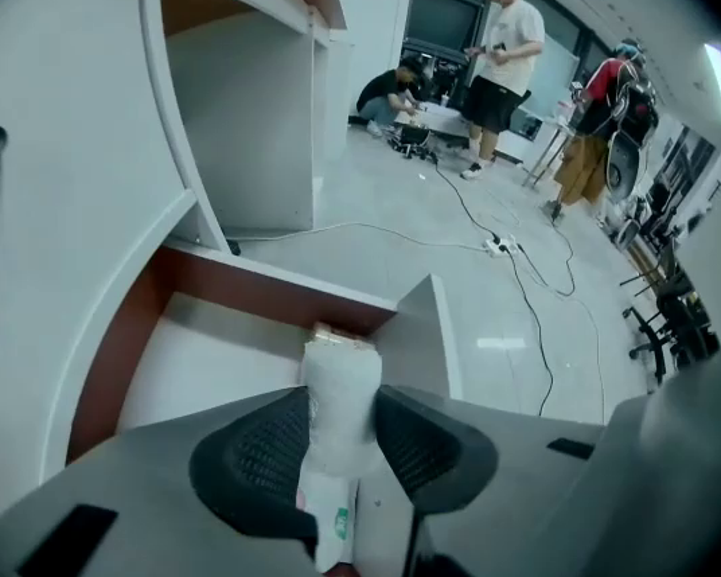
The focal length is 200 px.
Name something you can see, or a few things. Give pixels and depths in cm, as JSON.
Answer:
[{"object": "small white wrapped packet", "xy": [340, 398], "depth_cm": 9.3}, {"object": "open white desk drawer", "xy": [264, 296], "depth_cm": 23.0}]

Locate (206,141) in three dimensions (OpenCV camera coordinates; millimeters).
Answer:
(-512, -509, 485)

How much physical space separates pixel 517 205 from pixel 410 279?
1.498 metres

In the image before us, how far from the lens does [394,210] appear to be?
1052 millimetres

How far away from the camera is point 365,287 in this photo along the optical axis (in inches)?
28.70

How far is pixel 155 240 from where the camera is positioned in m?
0.099

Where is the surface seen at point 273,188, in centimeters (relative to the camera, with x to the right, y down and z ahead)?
(-32.1, -37.9, 67.7)

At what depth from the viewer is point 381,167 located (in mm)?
1394

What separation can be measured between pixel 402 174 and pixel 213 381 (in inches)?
62.60

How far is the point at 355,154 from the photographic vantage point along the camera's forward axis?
1507mm

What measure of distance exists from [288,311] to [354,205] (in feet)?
2.993

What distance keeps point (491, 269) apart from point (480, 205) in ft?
2.221

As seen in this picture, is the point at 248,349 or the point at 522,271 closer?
the point at 248,349

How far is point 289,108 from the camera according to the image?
1.481 ft

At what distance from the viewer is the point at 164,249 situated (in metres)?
0.162

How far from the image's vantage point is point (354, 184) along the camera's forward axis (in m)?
1.167

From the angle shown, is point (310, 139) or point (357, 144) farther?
point (357, 144)

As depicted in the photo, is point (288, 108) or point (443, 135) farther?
point (443, 135)
